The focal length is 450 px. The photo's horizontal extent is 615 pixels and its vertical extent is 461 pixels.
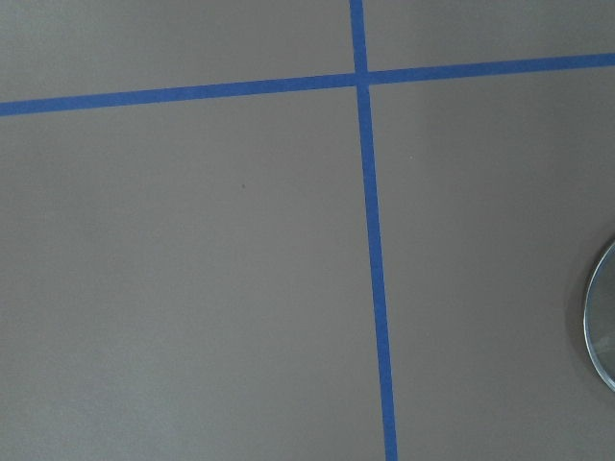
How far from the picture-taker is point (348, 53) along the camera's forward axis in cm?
34.9

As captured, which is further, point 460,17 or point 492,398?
point 492,398

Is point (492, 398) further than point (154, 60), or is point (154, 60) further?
point (492, 398)

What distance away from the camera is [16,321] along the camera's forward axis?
35.7 centimetres

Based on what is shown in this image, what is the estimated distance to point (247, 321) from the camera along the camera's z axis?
36.2 centimetres

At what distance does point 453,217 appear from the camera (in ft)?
1.18

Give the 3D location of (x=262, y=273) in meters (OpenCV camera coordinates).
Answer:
(-0.036, 0.033, 0.360)

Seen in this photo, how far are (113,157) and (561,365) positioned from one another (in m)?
0.40

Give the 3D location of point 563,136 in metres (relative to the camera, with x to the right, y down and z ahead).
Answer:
(0.206, -0.077, 0.358)

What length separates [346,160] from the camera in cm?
35.5

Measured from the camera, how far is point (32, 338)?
0.36m

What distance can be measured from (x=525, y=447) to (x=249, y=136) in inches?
13.66

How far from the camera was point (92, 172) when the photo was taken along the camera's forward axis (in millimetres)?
350

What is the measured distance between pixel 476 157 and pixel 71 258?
1.093 feet

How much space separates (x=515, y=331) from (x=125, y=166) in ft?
1.13

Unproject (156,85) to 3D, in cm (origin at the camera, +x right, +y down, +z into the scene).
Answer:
(-11.8, -11.4, 34.7)

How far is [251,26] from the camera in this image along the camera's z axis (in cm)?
34.5

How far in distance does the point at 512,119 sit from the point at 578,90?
58 mm

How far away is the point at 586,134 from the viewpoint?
0.36 meters

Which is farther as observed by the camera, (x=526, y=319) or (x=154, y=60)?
(x=526, y=319)

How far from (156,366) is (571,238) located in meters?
0.35
